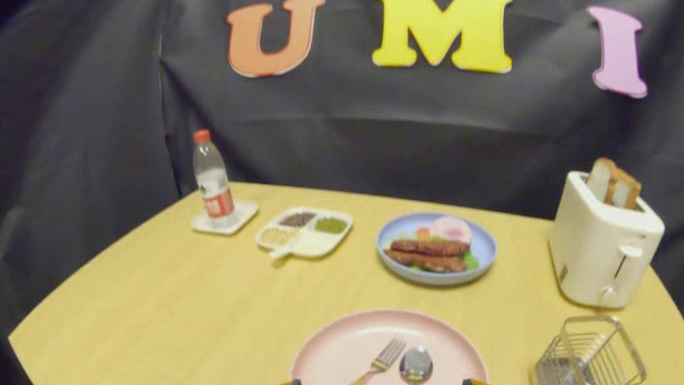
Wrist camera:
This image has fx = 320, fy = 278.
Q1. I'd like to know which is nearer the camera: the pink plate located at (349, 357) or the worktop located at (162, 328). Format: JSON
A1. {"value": "pink plate"}

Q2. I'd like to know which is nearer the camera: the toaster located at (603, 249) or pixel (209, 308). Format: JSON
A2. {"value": "toaster located at (603, 249)"}

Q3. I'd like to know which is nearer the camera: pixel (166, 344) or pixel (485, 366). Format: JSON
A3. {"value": "pixel (485, 366)"}

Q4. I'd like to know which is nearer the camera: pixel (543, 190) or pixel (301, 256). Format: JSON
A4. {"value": "pixel (301, 256)"}

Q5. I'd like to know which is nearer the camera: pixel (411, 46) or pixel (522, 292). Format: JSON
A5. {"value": "pixel (522, 292)"}

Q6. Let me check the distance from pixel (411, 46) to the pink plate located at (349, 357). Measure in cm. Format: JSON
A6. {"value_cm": 74.4}

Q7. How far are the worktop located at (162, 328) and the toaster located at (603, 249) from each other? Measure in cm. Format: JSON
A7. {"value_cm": 62.2}

